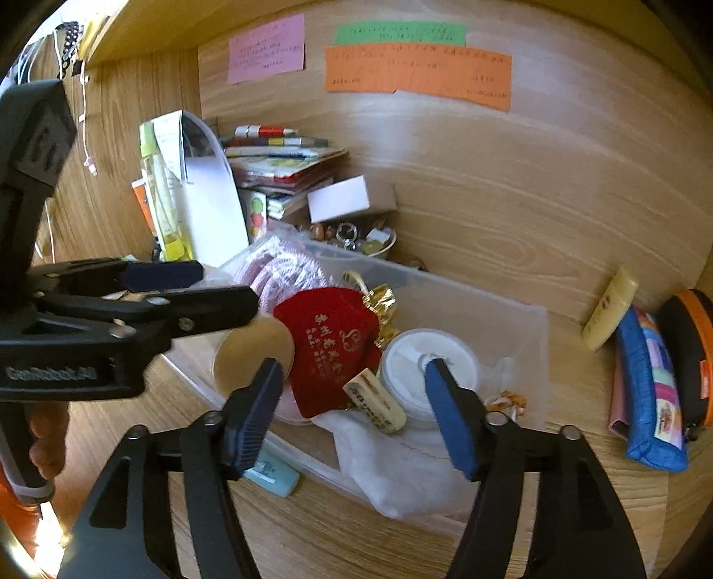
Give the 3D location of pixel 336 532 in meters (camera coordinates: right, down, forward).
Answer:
(-0.010, 0.147, 0.126)

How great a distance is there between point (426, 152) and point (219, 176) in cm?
21.9

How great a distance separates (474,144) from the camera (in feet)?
0.75

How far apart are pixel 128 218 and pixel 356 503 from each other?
0.47 m

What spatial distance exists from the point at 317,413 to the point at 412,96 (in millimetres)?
301

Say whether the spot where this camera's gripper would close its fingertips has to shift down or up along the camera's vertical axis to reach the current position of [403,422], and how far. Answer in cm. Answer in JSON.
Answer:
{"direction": "down", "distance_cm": 3.3}

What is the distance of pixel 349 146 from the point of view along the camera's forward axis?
0.30 metres

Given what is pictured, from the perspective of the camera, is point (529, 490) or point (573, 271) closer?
point (529, 490)

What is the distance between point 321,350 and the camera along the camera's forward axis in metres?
0.16

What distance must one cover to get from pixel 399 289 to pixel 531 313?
0.353 ft

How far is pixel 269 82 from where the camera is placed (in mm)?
279

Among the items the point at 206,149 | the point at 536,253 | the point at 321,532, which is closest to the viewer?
the point at 321,532

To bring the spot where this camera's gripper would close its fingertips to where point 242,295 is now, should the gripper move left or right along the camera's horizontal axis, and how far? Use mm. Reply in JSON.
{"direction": "left", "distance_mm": 46}

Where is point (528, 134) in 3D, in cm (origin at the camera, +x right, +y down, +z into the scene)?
(17.1, -15.8, 19.3)

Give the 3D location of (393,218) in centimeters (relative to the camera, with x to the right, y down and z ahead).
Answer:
(4.9, -9.5, 32.1)

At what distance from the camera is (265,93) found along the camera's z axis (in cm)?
29.2

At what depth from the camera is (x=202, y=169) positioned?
253 mm

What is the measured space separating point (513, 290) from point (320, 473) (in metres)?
0.29

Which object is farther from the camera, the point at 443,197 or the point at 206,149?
the point at 443,197

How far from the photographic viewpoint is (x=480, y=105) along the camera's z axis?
200mm

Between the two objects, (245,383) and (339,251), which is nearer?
(245,383)

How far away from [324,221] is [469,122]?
0.19 meters

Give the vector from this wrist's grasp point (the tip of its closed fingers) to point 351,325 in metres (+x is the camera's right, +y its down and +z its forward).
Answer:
(-0.002, -0.019, 0.043)

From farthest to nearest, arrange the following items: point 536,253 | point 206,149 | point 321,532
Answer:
1. point 536,253
2. point 206,149
3. point 321,532

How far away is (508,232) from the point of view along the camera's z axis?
0.860 ft

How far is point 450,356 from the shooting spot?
16.6cm

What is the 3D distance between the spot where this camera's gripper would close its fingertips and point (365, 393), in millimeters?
26
